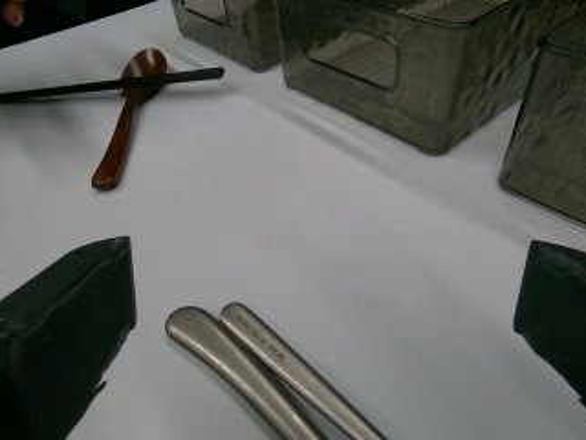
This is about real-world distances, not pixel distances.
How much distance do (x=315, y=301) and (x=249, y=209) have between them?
2.76 inches

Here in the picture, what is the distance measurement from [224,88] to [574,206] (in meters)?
0.25

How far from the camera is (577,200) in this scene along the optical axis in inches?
7.36

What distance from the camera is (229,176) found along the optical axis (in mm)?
245

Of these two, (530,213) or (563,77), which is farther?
(530,213)

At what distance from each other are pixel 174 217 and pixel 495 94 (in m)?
0.20

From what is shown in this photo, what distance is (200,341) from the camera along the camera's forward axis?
163 mm

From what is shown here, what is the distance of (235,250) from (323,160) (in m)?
0.08

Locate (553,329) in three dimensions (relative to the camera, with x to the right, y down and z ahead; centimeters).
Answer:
(5.2, 2.2, 8.0)

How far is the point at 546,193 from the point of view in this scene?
0.20 meters

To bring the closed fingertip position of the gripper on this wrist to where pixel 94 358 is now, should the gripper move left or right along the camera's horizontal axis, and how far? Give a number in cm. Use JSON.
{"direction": "left", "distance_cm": 4.1}

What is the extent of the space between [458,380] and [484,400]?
1.0 cm

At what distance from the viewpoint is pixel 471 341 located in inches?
6.18

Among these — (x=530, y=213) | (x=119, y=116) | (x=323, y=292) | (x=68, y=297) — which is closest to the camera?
(x=68, y=297)

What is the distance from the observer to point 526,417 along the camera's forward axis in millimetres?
137

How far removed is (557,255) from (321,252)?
0.12 metres

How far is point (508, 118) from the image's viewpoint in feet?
0.85

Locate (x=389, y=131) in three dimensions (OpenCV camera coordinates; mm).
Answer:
(61, -56, 254)

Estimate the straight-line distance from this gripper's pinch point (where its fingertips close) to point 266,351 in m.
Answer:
0.07

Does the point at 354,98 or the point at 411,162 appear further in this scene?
the point at 354,98

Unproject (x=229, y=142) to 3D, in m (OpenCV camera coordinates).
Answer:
(-0.043, -0.053, 0.271)

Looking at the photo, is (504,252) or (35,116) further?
(35,116)

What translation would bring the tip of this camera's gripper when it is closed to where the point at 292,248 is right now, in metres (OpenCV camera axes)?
(-0.007, 0.008, 0.087)

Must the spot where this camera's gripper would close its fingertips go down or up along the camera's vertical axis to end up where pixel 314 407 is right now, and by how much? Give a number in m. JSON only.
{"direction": "down", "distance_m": 0.061}

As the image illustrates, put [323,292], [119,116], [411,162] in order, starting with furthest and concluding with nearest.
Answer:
[119,116] → [411,162] → [323,292]

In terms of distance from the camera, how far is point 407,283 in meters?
0.18

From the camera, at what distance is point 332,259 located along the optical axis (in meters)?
0.19
